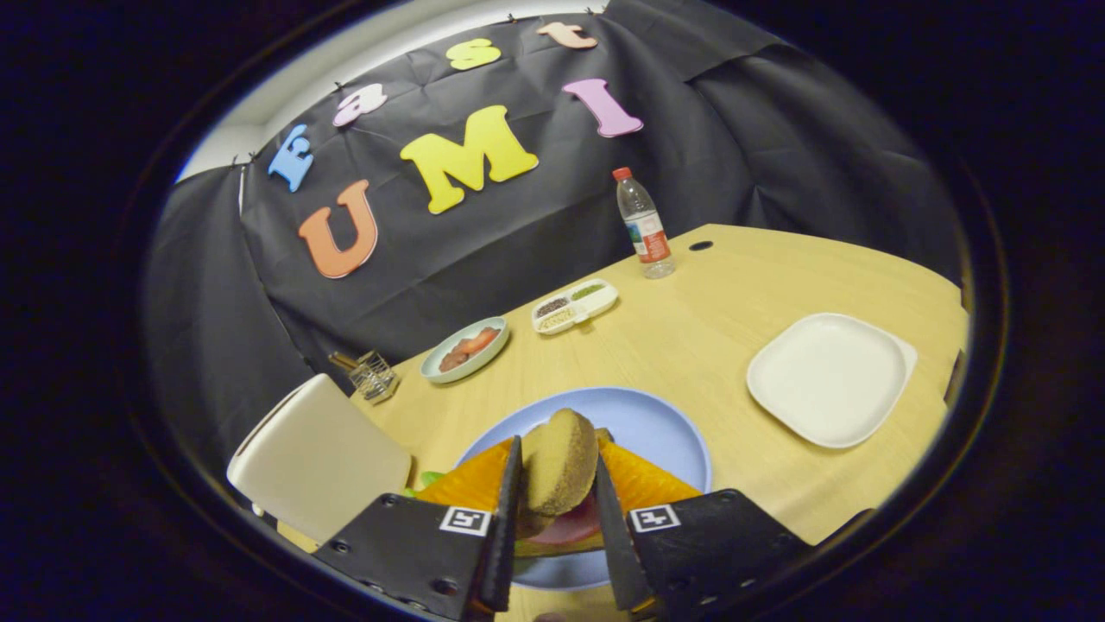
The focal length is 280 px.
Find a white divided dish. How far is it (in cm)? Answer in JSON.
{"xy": [596, 303], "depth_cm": 48.2}
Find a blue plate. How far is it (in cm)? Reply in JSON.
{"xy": [653, 430], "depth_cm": 18.7}
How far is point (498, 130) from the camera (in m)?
0.647
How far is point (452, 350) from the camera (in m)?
0.568
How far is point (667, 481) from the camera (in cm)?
8.4
